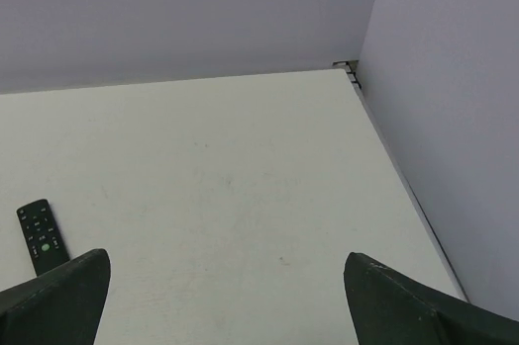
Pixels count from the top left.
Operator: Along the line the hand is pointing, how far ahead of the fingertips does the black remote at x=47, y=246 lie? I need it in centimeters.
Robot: Approx. 17.6 centimeters.
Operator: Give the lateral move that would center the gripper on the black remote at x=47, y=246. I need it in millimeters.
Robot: Left: 212 millimeters.
